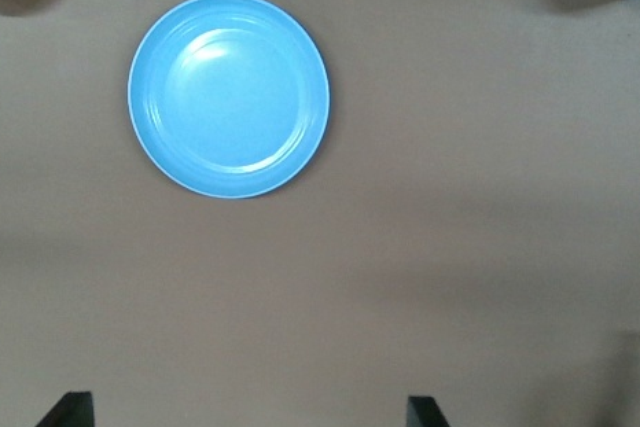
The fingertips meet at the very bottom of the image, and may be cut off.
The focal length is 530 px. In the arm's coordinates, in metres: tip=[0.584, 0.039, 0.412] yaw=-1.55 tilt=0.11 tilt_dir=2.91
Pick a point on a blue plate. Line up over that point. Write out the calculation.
Blue plate: pixel (227, 78)
Spot straight below the gripper: (287, 183)
Offset right in the image: about -0.060 m
Offset up in the image: about 0.109 m
Image right, in the arm's axes = (cos(yaw), sin(yaw)) = (cos(-1.55), sin(-1.55)) = (0.021, -1.000)
Image up, in the arm's axes = (-sin(yaw), cos(yaw)) = (1.000, 0.021)
Move = offset right * image right + offset up * image up = -0.060 * (0.021, -1.000) + 0.109 * (1.000, 0.021) = (0.108, 0.062) m
Target = tip + move = (0.584, 0.039) + (0.108, 0.062) = (0.692, 0.101) m
Length of the move = sqrt(0.108^2 + 0.062^2) = 0.125 m
Lined up before the move (within 0.02 m)? 0.125 >= 0.02, so no
